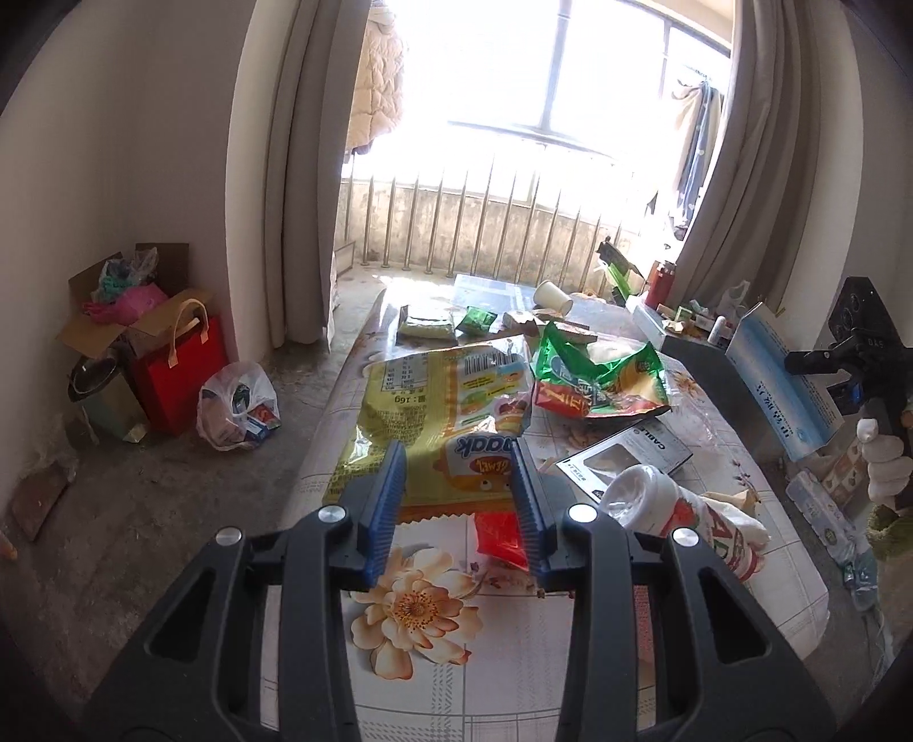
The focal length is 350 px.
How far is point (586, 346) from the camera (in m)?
0.635
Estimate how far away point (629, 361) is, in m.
0.484
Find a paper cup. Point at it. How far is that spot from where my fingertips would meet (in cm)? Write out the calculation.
Where the fingertips would meet: at (458, 455), depth ≈ 13.1 cm
Paper cup: at (549, 297), depth ≈ 84.3 cm
Ahead = object depth - fingertip depth = 84.3 - 13.1 = 71.2 cm
Right of the fingertips ≈ 22.4 cm
Down from the fingertips ≈ -19.8 cm
Total distance = sqrt(ahead^2 + right^2 + down^2) = sqrt(71.2^2 + 22.4^2 + (-19.8)^2) = 77.2 cm
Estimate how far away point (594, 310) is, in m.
0.929
